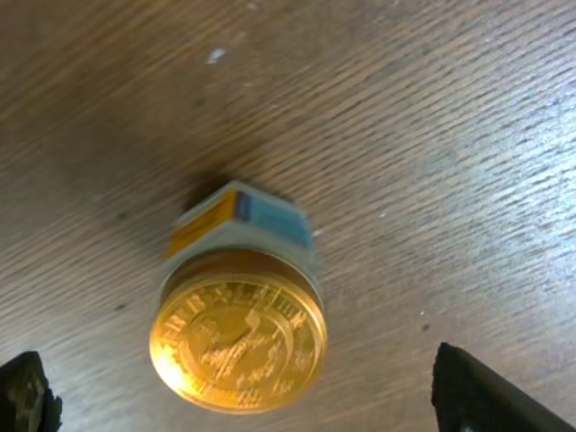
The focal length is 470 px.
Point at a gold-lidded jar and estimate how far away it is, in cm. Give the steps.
Location: (236, 336)
Opposite edges: (164, 281), (324, 320)
Size in pixels = √((324 - 164)² + (320 - 281)²) = 165 px
Real size ≈ 3.6 cm
Distance = focal length × real size / size in pixels = 470 × 3.6 / 165 = 10.3 cm
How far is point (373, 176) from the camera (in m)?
0.137
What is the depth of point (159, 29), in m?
0.125
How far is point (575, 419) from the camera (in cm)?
16.9
